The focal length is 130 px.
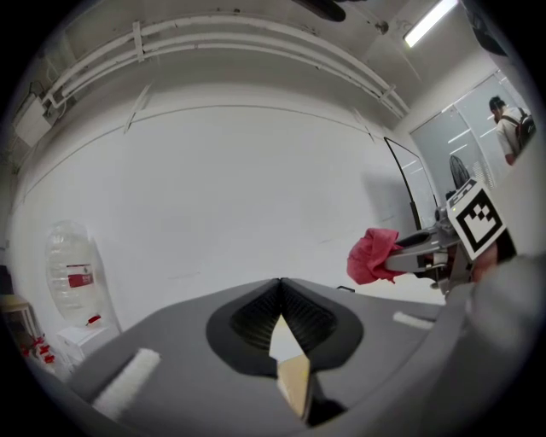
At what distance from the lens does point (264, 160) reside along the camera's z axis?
0.72 metres

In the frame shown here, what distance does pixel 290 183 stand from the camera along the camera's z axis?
727 millimetres

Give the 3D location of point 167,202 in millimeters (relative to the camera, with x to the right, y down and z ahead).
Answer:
(-527, -73, 524)

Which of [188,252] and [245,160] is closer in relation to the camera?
[188,252]

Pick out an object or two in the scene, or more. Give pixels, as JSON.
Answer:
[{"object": "book", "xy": [295, 386]}]

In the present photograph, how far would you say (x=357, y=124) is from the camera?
1.19m

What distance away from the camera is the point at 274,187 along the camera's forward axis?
69.4cm

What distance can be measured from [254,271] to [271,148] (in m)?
0.72

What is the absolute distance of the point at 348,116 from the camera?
1.22m

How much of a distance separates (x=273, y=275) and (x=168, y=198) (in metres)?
0.65

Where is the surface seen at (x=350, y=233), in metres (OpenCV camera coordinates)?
(0.500, 0.105, 0.777)

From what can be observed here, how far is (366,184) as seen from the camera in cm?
94.3

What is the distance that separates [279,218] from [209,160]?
0.50m

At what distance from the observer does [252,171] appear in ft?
2.23

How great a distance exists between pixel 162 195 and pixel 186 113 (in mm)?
637

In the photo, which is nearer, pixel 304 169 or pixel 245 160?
pixel 245 160

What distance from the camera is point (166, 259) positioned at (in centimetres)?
47.2

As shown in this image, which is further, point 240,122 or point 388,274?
point 240,122
